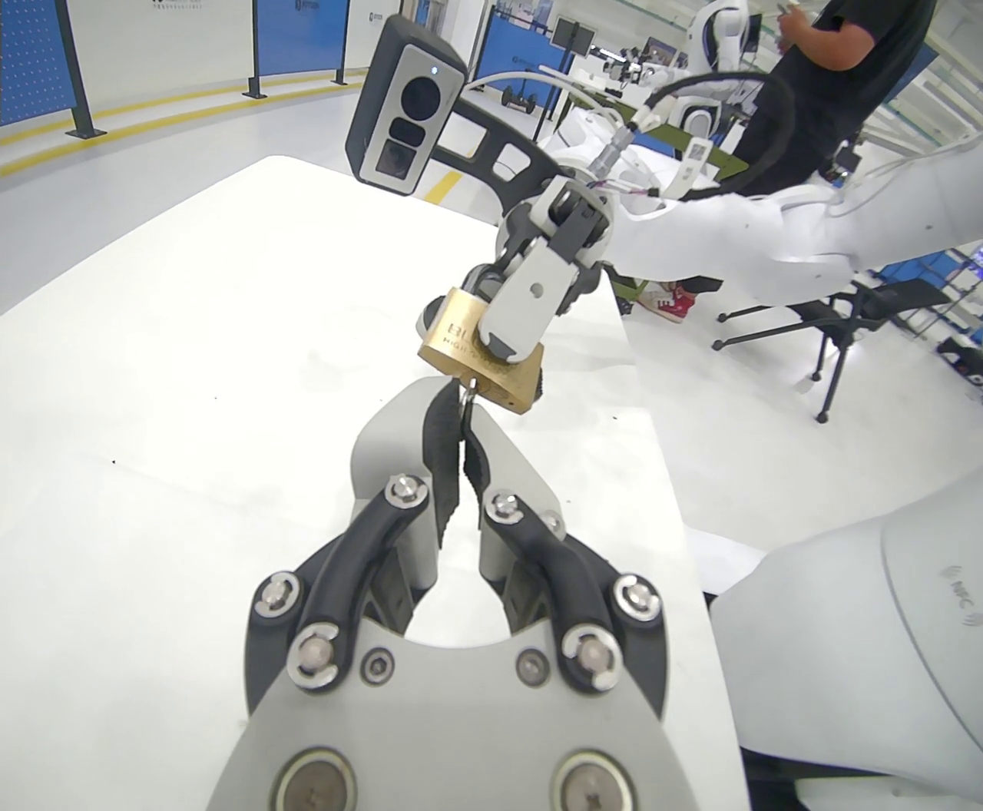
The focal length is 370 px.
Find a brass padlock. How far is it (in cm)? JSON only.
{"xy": [451, 347], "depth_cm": 12.5}
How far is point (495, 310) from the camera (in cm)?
12.5
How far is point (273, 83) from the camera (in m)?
2.796
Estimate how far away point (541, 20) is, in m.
4.086
